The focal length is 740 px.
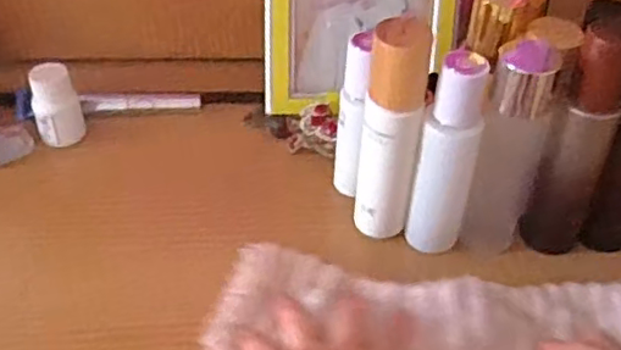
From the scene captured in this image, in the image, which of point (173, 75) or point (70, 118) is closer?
point (70, 118)

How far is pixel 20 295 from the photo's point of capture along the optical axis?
61.4 centimetres

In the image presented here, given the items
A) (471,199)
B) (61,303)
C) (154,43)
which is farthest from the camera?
(154,43)

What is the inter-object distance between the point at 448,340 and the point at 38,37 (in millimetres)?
458

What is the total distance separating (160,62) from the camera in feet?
2.378

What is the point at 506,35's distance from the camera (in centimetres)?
50.9

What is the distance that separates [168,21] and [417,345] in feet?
1.292

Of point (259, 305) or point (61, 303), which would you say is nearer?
point (259, 305)

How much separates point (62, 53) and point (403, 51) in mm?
372

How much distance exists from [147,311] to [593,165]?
0.371m

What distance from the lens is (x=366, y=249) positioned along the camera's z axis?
62.4 cm

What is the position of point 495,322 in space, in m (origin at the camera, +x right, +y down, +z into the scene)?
(0.124, 0.099, 0.491)

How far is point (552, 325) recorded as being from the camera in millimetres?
498

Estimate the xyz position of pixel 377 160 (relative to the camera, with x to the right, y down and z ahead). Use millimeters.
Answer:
(48, -11, 530)

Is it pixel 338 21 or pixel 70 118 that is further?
pixel 338 21

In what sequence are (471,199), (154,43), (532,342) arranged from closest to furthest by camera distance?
(532,342) < (471,199) < (154,43)

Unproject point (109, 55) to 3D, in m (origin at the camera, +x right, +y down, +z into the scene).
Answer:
(-0.191, -0.114, 0.711)

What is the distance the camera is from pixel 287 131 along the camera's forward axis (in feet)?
2.168

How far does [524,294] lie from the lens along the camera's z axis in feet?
1.676

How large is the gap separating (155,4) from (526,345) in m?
0.448

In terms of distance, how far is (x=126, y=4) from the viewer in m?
0.691

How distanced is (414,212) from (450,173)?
0.150 feet

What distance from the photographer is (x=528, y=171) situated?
1.776 ft
